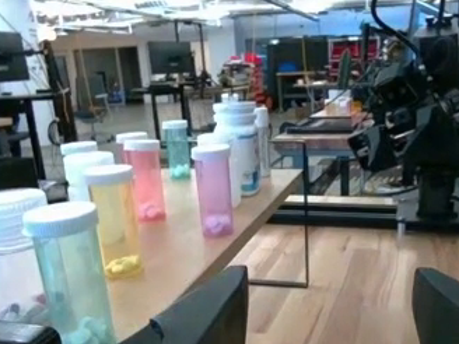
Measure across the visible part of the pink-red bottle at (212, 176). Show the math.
Real size ≈ 6.4 cm
Opposite edges: (210, 144), (216, 236)
Size in the image = √((216 − 210)² + (236 − 144)²) = 92 px
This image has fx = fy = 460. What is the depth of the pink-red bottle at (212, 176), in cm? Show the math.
Depth = focal length × real size / size in the image = 460 × 6.4 / 92 = 32.0 cm
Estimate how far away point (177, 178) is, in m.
0.494
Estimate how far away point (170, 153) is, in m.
0.502
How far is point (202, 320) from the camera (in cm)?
7.5
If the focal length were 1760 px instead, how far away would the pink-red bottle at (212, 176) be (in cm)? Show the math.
Depth = focal length × real size / size in the image = 1760 × 6.4 / 92 = 122.4 cm
